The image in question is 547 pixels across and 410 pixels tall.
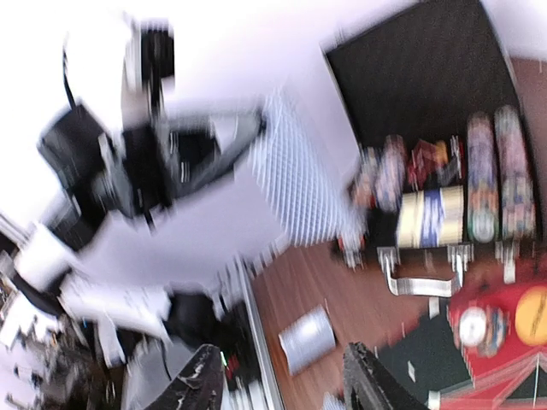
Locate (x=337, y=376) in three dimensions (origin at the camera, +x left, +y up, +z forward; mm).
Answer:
(-76, -220, 318)

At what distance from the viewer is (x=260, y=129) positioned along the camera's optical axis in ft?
0.53

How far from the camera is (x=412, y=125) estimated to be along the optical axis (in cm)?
43.1

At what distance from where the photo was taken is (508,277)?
0.23 m

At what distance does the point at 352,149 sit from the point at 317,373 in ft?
1.45

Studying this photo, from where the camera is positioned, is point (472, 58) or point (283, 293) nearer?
point (472, 58)

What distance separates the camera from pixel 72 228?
0.26 m

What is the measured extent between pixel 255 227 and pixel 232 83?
0.31 m

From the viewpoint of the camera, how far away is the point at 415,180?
39.3 cm

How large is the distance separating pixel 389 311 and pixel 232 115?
0.978ft

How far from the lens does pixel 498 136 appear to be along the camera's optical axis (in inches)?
11.81

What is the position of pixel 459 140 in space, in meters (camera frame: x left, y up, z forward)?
(-0.268, 0.091, 0.365)

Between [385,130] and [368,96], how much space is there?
0.07 metres

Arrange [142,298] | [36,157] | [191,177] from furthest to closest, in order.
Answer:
[36,157] → [142,298] → [191,177]

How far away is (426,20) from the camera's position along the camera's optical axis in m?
0.34

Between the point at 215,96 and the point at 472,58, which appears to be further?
the point at 215,96

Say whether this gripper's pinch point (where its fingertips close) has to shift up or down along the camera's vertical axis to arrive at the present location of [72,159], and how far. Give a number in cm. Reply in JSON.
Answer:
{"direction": "up", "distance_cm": 9.3}

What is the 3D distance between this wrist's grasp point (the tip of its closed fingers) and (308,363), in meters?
0.32

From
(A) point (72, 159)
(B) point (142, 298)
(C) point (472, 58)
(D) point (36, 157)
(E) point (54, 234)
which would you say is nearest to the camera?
(A) point (72, 159)

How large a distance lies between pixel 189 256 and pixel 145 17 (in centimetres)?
50.9

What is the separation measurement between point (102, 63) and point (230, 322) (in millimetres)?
555

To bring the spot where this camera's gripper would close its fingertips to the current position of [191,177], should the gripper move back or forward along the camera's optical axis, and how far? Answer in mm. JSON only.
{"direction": "forward", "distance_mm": 90}

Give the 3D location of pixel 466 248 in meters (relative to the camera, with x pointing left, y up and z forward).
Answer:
(-0.206, -0.050, 0.269)

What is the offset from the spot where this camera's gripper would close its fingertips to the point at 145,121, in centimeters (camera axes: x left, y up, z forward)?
(8.9, 10.9, 8.3)

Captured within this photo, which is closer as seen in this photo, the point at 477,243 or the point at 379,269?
the point at 477,243

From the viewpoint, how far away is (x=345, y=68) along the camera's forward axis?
1.558ft

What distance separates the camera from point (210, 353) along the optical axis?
0.09 meters
